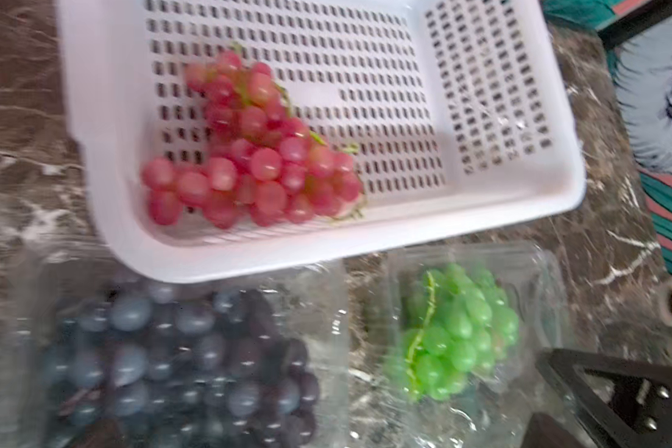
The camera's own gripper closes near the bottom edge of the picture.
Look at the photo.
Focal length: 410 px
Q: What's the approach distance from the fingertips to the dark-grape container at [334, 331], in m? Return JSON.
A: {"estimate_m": 0.176}
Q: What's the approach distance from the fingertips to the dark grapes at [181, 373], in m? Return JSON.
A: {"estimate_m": 0.081}
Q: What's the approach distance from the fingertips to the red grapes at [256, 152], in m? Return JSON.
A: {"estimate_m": 0.168}
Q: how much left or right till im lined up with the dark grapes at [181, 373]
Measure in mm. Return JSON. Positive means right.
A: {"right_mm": -67}
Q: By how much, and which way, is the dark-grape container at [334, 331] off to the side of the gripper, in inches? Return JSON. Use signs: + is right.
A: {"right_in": 0.5}
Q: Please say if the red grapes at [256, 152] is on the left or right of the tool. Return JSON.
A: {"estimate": "left"}
